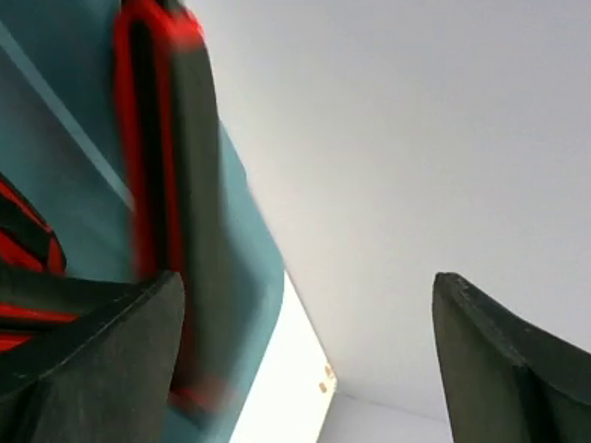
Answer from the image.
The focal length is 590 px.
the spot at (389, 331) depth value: 22 inches
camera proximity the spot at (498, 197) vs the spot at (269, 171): the spot at (498, 197)
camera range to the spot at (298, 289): 21 inches
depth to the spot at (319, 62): 13 inches
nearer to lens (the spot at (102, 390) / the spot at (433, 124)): the spot at (102, 390)
